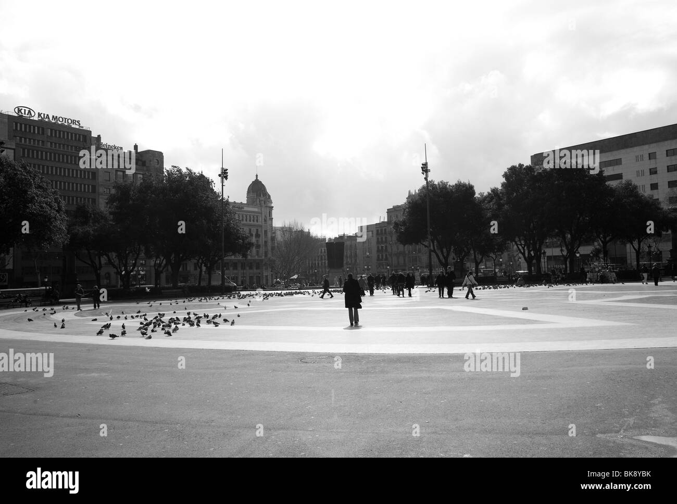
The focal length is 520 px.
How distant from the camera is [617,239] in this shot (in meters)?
61.0

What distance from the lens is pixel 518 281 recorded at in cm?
4738

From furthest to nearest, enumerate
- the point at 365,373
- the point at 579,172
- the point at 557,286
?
1. the point at 579,172
2. the point at 557,286
3. the point at 365,373

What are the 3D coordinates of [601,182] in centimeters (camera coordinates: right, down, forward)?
(2676, -707, 5256)

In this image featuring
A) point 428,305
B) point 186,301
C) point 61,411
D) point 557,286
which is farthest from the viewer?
point 557,286

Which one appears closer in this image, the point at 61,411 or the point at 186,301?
the point at 61,411

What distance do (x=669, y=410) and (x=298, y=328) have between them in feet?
38.1

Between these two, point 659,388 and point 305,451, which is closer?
point 305,451

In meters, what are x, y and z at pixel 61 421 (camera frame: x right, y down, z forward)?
(-3.28, 2.01, 6.12)

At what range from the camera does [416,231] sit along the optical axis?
62656 mm

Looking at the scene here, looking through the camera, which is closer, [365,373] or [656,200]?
[365,373]

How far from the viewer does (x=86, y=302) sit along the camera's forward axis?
129 ft

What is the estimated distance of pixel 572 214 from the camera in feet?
169

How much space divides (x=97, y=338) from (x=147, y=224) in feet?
118

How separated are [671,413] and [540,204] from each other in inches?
1999

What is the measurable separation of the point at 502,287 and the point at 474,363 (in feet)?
127

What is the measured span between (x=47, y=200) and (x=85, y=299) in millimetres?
8800

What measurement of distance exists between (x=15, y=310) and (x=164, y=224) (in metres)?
16.7

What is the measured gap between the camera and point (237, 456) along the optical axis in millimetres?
4684

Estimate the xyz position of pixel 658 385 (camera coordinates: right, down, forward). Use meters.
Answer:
(4.47, 1.86, 7.23)

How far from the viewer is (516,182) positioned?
2249 inches
